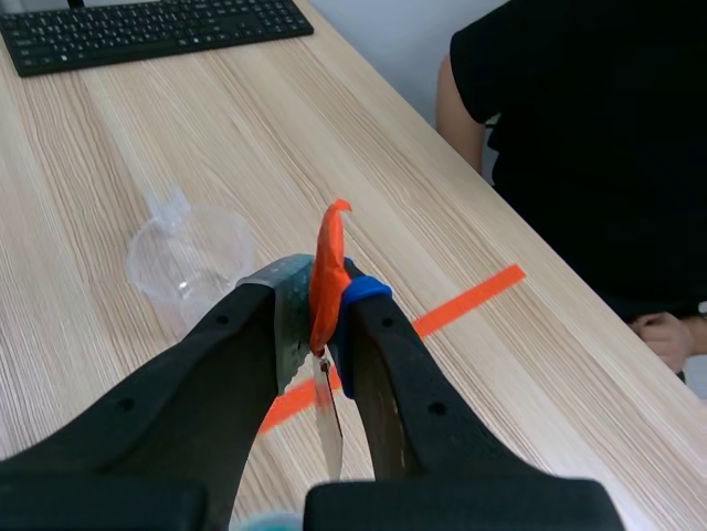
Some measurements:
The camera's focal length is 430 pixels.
> What distance is pixel [172, 107] from the camera at, in centimetres?
53.6 centimetres
> Find out if pixel [667, 64] is farther than 30 centimetres from the camera
Reply YES or NO.
YES
> Quick one: depth of pixel [362, 180], in centimetres?
52.5 centimetres
